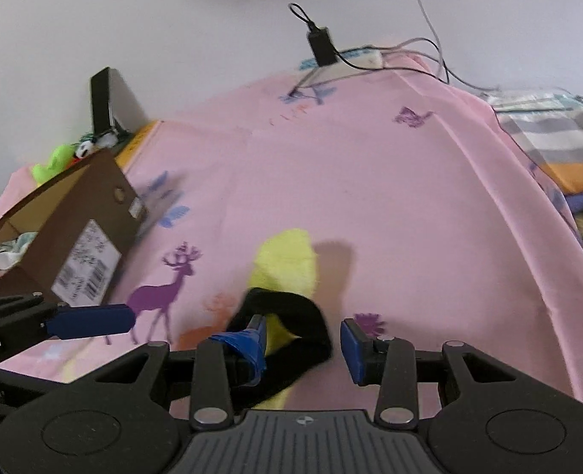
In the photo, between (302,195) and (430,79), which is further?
(430,79)

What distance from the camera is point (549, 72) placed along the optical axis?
528 millimetres

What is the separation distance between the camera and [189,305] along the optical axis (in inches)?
9.95

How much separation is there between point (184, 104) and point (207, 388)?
28.57 inches

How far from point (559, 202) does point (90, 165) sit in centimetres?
55.7

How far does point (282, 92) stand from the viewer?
1.753ft

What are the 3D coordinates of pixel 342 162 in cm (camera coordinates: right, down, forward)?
(5.3, -7.8, 32.2)

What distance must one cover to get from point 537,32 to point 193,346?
0.91 m

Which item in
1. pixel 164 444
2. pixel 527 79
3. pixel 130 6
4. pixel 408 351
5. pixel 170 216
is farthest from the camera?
pixel 527 79

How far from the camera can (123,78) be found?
606 millimetres

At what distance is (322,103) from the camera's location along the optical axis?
17.59 inches

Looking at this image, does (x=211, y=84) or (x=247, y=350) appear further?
(x=211, y=84)

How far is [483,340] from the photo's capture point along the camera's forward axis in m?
0.15

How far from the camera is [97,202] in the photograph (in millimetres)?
303

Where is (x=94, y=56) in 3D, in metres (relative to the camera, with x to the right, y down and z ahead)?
(-0.469, -0.428, 0.551)

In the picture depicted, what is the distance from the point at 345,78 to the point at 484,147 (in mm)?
312

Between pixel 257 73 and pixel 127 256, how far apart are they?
48.4 centimetres

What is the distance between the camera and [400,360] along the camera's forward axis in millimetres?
89

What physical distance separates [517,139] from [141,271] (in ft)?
1.82

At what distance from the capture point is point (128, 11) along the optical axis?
0.49 m

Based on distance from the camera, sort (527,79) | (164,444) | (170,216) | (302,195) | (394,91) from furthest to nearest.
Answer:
(527,79) > (394,91) > (170,216) > (302,195) > (164,444)

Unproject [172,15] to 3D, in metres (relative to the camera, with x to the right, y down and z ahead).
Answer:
(-0.256, -0.466, 0.513)

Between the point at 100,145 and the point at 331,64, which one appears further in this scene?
the point at 100,145
